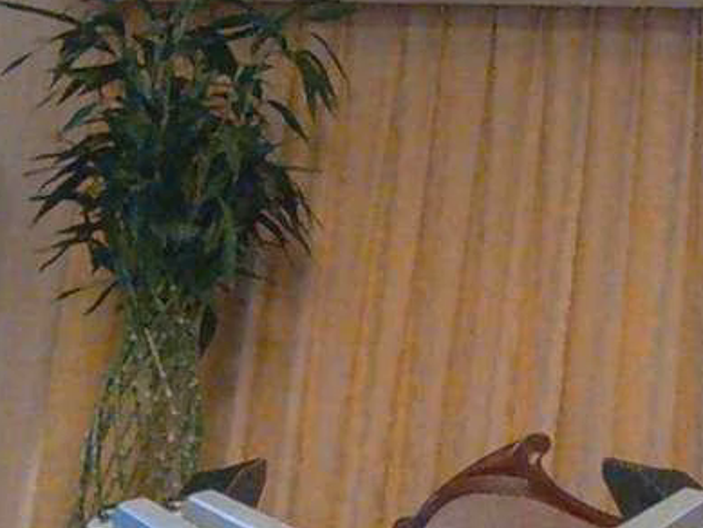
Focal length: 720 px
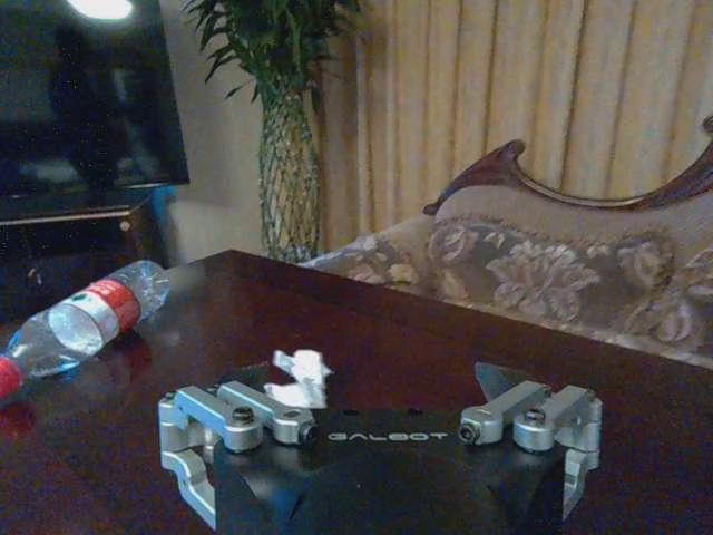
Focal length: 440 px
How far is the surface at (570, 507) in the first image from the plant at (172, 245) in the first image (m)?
1.21

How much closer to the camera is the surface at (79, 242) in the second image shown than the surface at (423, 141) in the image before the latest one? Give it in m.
0.44

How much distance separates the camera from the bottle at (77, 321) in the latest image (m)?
0.43

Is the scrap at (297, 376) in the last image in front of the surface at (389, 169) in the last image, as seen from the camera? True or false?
True.

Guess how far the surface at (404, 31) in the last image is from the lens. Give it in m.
2.17

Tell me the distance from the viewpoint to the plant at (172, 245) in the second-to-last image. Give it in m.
1.88

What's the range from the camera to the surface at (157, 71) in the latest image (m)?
2.05

